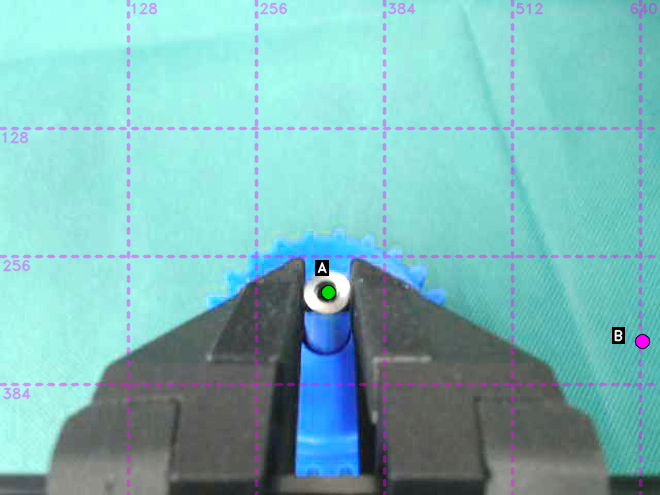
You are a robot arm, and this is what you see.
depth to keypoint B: 8.8 inches
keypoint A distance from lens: 5.8 inches
